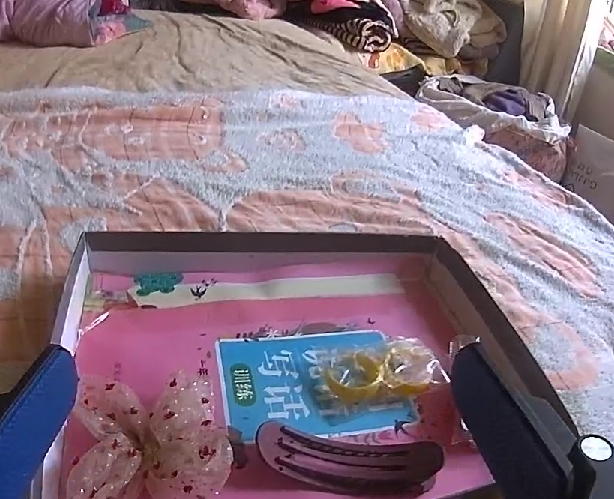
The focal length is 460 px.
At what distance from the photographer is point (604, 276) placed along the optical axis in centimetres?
45.7

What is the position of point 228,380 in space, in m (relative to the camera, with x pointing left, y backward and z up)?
(0.047, -0.272, -0.080)

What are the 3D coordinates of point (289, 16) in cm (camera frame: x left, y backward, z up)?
(5.3, -158.1, 87.4)

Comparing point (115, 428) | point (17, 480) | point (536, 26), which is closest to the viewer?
point (17, 480)

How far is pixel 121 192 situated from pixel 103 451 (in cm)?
29.8

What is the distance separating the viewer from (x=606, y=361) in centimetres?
34.7

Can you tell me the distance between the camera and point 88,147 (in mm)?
493

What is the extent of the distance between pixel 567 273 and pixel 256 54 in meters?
0.852

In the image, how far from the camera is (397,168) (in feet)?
1.933

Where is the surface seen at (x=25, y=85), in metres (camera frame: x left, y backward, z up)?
(0.501, -0.678, 0.293)

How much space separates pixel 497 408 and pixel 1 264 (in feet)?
1.176

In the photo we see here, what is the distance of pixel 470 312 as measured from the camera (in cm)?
35.2

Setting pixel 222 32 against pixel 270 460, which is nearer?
pixel 270 460

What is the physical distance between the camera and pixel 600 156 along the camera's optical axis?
1.427 metres

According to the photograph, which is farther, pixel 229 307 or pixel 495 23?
pixel 495 23

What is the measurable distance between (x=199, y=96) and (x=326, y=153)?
0.743 ft

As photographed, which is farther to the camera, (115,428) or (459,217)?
(459,217)

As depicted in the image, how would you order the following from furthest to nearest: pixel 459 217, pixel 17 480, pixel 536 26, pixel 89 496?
1. pixel 536 26
2. pixel 459 217
3. pixel 89 496
4. pixel 17 480

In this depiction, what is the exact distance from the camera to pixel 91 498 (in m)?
0.164

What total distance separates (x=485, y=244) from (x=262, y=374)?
0.981ft

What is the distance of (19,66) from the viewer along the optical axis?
2.512 feet

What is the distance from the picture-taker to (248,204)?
0.455 meters

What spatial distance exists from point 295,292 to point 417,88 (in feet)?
4.662
